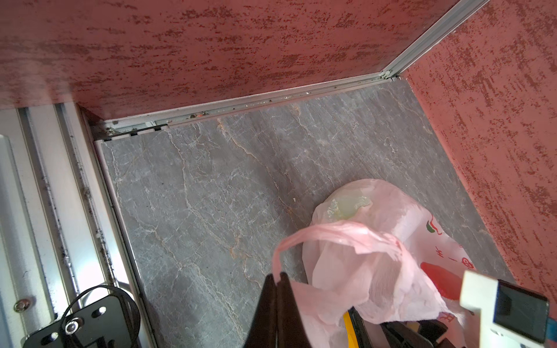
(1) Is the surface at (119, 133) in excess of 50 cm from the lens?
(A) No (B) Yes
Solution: A
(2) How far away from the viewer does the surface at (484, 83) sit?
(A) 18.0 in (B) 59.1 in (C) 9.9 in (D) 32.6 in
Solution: A
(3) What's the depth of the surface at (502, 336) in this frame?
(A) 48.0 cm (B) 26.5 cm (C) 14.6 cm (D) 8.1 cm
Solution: C
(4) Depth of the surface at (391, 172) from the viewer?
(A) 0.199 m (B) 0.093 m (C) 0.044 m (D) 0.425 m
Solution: D
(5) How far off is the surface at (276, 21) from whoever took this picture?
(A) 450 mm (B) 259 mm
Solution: B
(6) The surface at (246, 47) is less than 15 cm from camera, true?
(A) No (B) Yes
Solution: A
